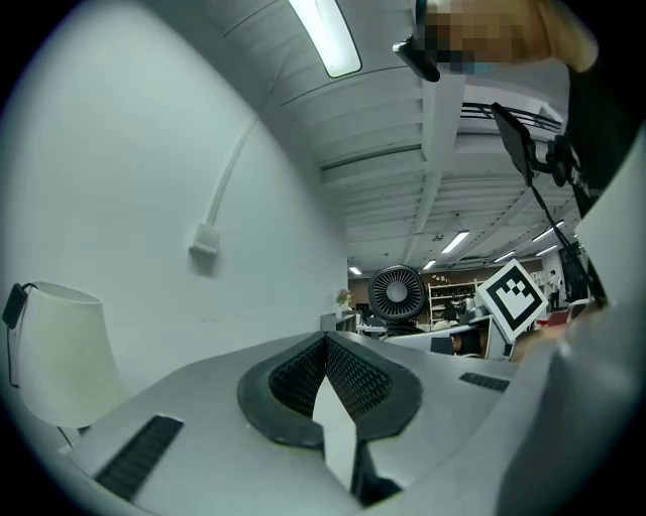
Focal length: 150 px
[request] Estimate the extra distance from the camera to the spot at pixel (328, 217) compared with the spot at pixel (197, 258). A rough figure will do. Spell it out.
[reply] One hundred thirty centimetres
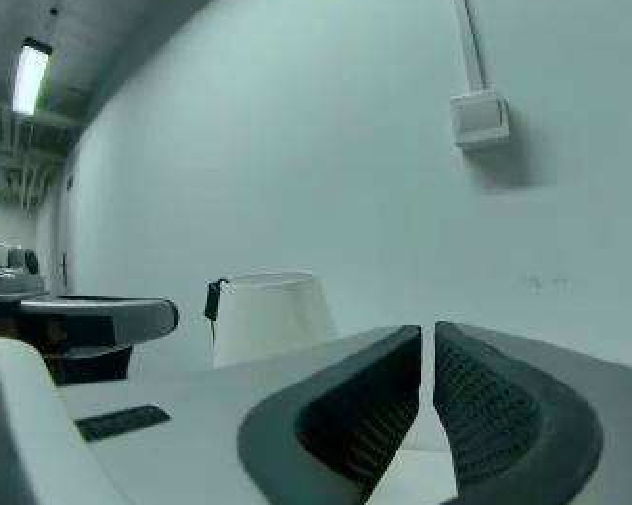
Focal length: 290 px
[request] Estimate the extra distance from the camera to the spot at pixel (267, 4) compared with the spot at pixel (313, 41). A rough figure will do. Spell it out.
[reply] Fourteen centimetres
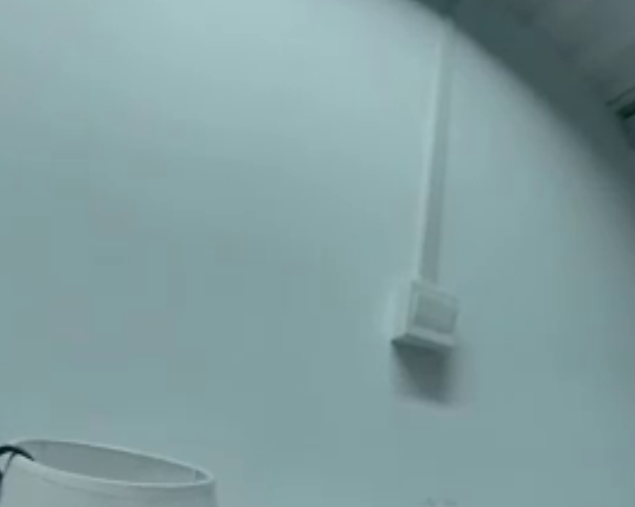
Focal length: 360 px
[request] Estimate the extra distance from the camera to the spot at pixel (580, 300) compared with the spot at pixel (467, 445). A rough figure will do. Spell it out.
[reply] Twenty-two centimetres
